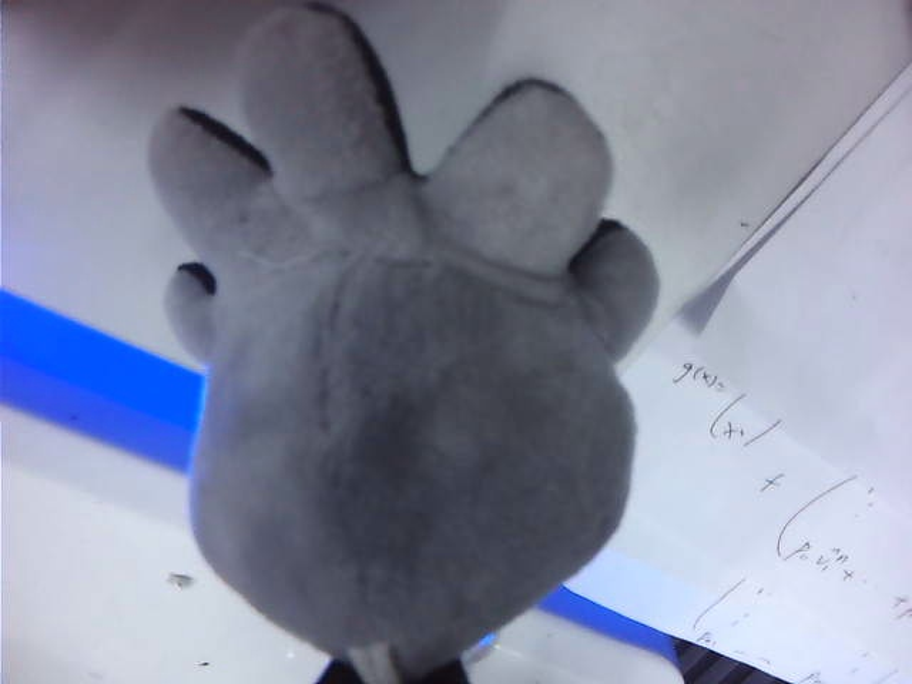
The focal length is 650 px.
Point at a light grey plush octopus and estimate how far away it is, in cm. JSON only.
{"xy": [416, 438], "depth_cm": 7.0}
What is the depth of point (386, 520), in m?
0.069
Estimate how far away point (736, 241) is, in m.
0.167
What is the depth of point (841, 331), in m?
0.175
